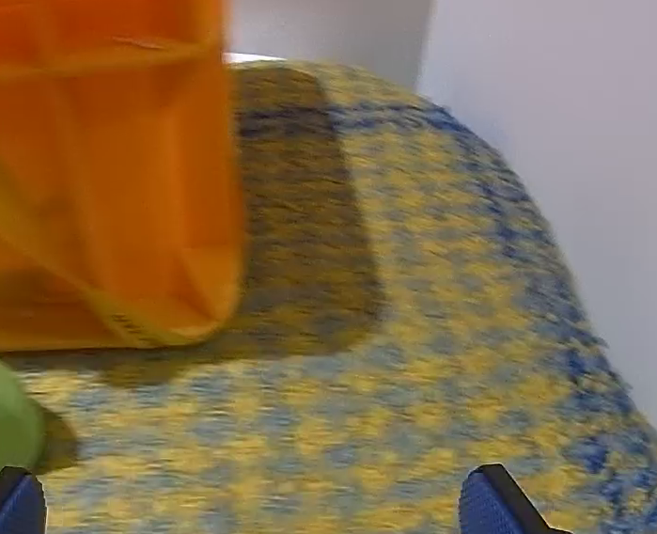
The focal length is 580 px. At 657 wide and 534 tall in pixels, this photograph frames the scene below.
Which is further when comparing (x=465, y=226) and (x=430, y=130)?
(x=430, y=130)

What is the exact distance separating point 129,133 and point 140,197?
0.076ft

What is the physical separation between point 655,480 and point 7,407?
0.689 feet

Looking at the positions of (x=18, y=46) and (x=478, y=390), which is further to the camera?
(x=478, y=390)

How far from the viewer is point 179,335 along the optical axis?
19.2cm

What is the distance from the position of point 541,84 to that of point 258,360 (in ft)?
0.652

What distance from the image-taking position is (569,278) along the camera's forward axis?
252 millimetres

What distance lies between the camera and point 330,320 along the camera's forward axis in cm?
22.0

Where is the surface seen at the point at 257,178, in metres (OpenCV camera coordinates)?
(-0.034, -0.043, 0.276)

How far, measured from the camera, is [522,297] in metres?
0.233

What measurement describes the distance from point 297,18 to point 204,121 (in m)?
0.243

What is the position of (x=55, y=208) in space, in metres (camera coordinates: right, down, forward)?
(-0.075, -0.017, 0.149)

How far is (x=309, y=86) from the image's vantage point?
0.344m

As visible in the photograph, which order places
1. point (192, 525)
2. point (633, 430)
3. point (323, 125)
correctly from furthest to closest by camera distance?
point (323, 125) → point (633, 430) → point (192, 525)

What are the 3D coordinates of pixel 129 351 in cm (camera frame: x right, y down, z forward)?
(-7.2, 3.0, 20.0)

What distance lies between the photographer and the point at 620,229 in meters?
0.232

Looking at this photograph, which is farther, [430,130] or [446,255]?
[430,130]

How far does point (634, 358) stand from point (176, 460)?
190 millimetres

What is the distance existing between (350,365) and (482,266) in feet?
0.257

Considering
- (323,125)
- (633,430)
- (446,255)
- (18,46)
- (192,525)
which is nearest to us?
(18,46)

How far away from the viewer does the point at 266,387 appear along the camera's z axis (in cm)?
19.8

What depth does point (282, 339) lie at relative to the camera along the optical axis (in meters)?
0.212

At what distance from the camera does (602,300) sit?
0.245 metres
